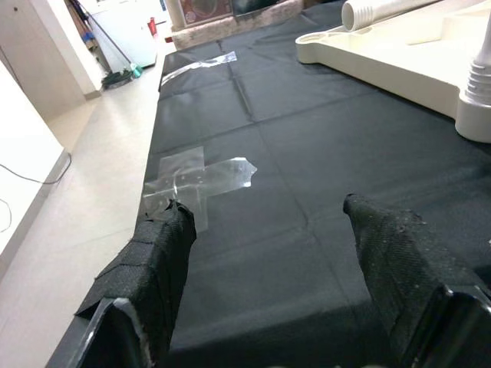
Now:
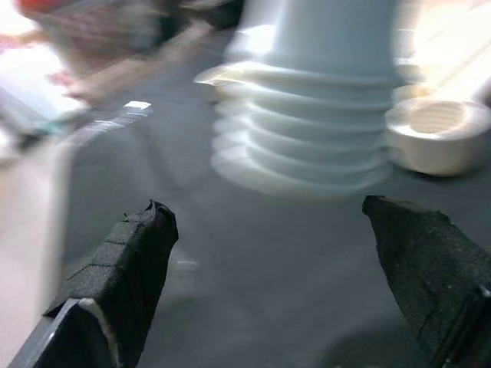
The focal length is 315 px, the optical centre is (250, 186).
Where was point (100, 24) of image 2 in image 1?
out of view
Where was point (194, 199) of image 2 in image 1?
[269, 130]
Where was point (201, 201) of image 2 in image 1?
[275, 132]
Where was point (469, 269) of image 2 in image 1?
on the gripper
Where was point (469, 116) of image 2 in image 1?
out of view
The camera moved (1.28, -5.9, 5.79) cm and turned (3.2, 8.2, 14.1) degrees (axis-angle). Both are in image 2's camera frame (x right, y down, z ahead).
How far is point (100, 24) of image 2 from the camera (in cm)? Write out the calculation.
Match in image 1: out of view, so can't triangulate
Estimated depth ~ 99.7 cm
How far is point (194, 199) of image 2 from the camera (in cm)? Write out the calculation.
Match in image 1: (269, 130)
Lens distortion: small
Without the rotation = (269, 130) rotated by (-3.2, -8.2, -14.1) degrees = (212, 150)
Parallax in y = 150 - 199 = -49 px
Pixels from centre = 150 - 186 = -36 px
Depth = (focal length * move down - pixels from centre * move ahead) / parallax = (315 * (-5.9) - (-36) * 5.79) / (-49) = (-1858.5 - (-208.44)) / (-49) = -1650.06 / (-49) = 33.7 cm
